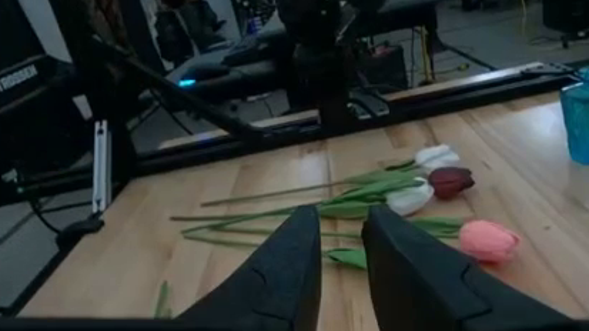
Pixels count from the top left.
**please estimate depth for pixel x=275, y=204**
22 in

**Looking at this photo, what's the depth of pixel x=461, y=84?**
31 in

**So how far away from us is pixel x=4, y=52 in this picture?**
127 in

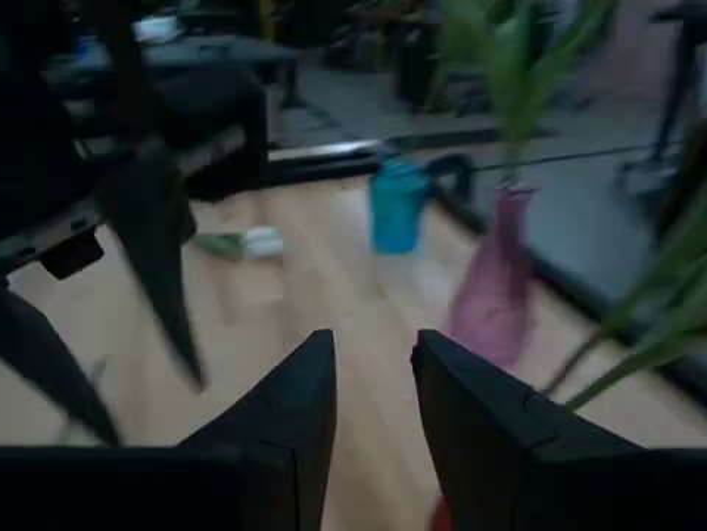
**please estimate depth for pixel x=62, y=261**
7 in

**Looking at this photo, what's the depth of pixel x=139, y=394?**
14 in

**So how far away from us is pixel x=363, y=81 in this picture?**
206 in

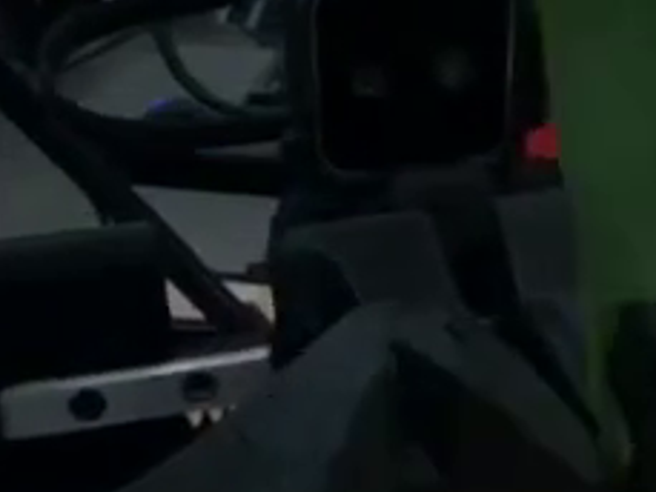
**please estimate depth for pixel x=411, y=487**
5 in

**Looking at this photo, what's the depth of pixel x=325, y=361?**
3 in

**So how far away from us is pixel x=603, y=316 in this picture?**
4 in

